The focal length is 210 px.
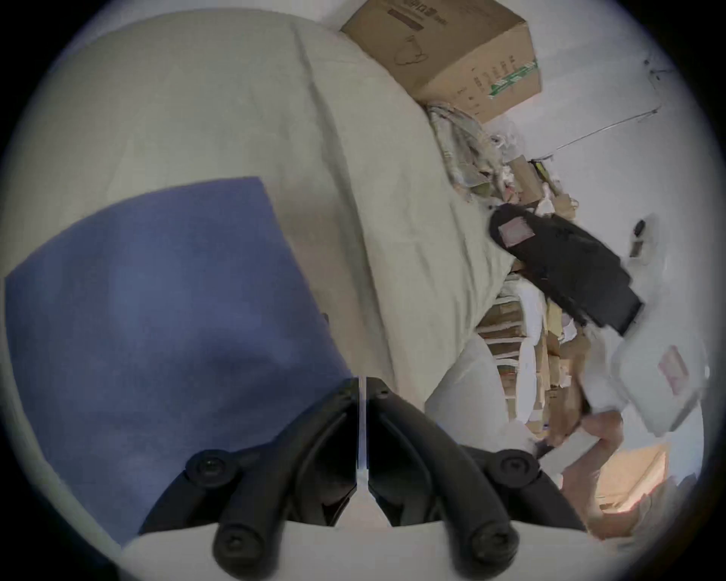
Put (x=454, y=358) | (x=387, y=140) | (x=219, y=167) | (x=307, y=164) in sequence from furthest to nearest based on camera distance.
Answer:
(x=387, y=140)
(x=454, y=358)
(x=307, y=164)
(x=219, y=167)

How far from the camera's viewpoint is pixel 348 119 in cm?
23.9

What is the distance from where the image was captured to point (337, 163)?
20.3 centimetres

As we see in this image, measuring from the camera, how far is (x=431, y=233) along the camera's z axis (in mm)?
280

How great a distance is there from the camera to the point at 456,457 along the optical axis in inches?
1.81

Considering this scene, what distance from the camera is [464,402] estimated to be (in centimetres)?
23.0

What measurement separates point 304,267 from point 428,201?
0.24 metres

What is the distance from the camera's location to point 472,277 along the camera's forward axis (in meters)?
0.32

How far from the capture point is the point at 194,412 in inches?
3.42

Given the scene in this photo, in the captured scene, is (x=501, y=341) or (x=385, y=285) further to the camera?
(x=501, y=341)

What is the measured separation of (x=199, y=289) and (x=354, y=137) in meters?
0.25

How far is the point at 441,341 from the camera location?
0.786 ft

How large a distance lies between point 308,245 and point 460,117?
25.20 inches

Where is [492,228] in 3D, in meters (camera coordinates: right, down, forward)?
(0.096, -0.047, 0.136)

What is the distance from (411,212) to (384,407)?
0.804 feet

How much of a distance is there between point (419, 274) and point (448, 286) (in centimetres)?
6.2

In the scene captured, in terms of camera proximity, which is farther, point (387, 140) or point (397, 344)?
point (387, 140)

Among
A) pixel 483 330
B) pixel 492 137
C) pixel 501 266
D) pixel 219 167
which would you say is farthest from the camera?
pixel 483 330

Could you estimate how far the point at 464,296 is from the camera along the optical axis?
11.53 inches

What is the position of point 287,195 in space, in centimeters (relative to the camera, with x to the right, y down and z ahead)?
(-6.3, -8.0, 16.1)

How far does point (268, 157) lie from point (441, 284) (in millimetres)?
240

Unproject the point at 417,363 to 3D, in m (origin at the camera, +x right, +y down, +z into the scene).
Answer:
(0.056, 0.073, 0.208)

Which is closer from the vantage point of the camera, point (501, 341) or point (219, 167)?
point (219, 167)
